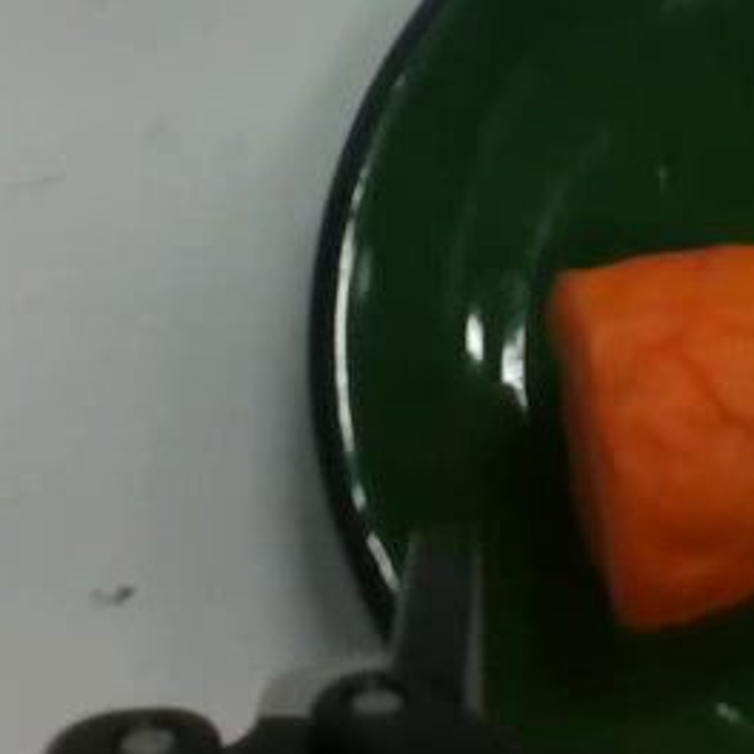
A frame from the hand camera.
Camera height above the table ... 31.6 centimeters
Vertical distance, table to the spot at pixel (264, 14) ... 0.0 centimeters
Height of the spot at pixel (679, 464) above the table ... 5.6 centimeters
